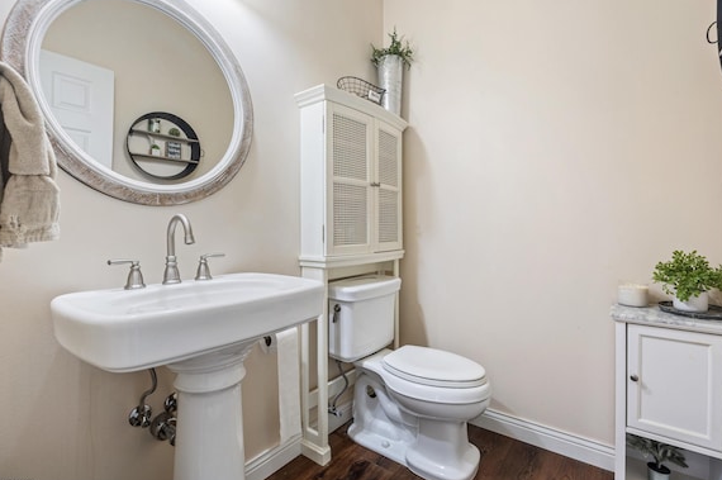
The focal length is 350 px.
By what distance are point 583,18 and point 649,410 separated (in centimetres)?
165

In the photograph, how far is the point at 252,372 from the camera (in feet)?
4.87

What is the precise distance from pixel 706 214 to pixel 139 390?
215cm

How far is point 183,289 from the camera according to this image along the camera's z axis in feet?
3.64

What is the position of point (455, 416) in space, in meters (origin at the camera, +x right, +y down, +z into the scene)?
(0.38, 0.71, 1.41)

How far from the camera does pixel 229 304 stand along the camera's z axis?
86 cm

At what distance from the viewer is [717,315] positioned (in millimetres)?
1184

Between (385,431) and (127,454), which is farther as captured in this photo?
(385,431)

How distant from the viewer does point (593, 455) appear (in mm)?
1579

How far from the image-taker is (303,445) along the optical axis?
1664 mm

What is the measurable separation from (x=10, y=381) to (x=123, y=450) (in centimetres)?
39

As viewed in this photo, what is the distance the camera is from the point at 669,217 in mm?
1396

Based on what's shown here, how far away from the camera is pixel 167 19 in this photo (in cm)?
122

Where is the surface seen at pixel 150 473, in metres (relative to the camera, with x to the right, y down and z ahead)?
(-0.70, 0.77, 1.19)

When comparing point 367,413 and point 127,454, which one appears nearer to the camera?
point 127,454

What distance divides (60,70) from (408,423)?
1.86 m

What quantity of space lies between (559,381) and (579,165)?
1025mm

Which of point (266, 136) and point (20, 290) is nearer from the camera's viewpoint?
point (20, 290)

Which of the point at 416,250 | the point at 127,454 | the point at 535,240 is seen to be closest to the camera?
the point at 127,454

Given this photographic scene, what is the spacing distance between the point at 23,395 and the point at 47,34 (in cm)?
99

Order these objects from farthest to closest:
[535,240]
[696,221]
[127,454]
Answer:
[535,240] > [696,221] > [127,454]

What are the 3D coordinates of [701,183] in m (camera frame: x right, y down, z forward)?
(1.33, -0.22, 1.33)

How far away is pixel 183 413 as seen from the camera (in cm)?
102
